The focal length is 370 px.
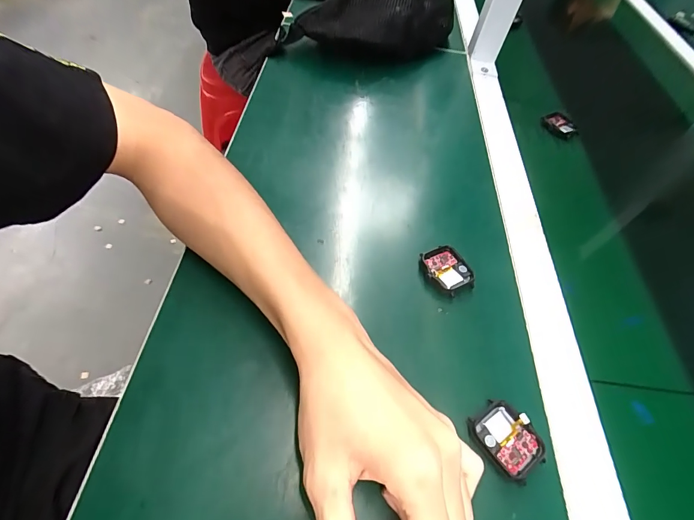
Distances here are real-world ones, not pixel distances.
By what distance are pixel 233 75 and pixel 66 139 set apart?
2.713ft

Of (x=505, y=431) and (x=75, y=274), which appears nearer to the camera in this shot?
(x=505, y=431)

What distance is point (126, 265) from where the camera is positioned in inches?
45.56

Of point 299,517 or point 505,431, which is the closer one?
point 299,517

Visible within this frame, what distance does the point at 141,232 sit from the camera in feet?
4.237

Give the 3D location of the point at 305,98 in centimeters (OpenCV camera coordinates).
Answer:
(-5.5, -21.3, 48.7)

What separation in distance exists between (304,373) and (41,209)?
0.243 m

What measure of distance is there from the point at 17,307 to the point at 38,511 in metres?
0.936

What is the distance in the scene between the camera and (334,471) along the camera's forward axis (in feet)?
0.639

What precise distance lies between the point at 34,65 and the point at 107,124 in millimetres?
52

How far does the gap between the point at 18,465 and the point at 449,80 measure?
0.681 meters

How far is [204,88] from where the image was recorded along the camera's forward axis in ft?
3.654

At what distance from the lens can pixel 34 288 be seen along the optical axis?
1.078m

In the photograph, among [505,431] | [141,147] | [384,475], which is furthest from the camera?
[141,147]

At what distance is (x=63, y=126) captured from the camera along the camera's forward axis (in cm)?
25.5

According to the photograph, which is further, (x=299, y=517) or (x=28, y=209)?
(x=28, y=209)

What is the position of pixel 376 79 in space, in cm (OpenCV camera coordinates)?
(4.1, -25.1, 51.6)

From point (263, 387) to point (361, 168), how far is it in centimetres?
25.7

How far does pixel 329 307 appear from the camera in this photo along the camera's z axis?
0.828 feet

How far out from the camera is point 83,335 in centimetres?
104.4

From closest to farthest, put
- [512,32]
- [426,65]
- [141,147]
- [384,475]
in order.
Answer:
[384,475] < [141,147] < [426,65] < [512,32]

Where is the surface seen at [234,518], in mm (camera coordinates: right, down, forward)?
(-68, 155, 222)

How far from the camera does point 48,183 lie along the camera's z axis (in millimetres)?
268
